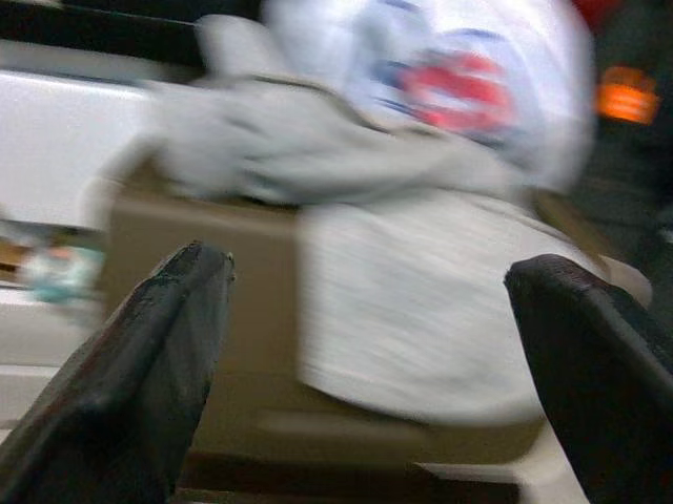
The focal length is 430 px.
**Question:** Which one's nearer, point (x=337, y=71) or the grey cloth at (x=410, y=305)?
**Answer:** the grey cloth at (x=410, y=305)

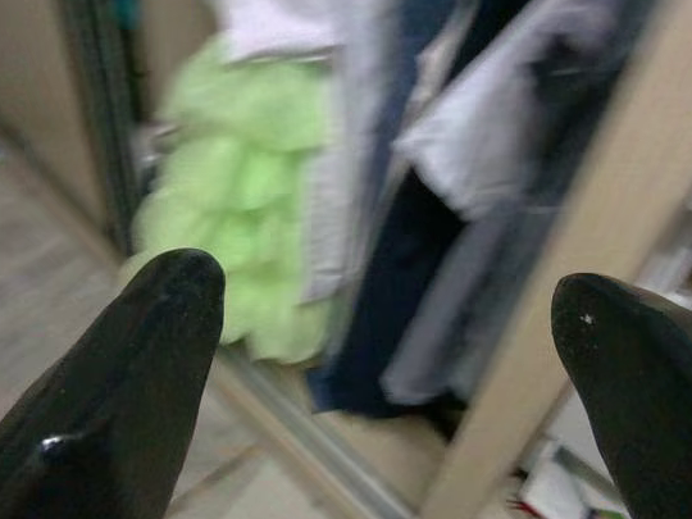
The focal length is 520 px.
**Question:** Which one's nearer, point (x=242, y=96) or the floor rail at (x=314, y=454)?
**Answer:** point (x=242, y=96)

